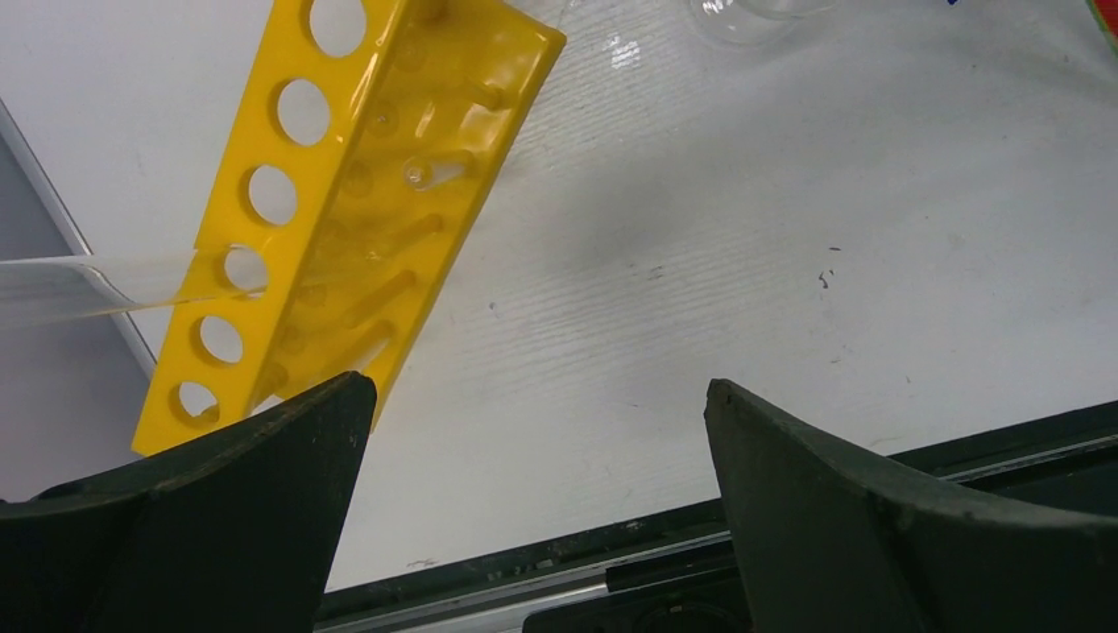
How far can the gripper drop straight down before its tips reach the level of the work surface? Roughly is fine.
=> Approx. 15 centimetres.
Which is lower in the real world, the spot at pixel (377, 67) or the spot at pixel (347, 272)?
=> The spot at pixel (347, 272).
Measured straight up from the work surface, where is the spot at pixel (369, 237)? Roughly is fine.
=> Approx. 2 centimetres.
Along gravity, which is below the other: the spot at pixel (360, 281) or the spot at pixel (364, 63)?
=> The spot at pixel (360, 281).
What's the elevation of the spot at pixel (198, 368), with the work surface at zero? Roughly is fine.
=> Approx. 9 centimetres.
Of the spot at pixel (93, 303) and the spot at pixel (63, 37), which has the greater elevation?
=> The spot at pixel (93, 303).
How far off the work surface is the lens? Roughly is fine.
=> Approx. 29 centimetres.
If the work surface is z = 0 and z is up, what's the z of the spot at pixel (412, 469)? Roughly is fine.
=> Approx. 0 centimetres.
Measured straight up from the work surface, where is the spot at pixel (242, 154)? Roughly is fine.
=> Approx. 9 centimetres.
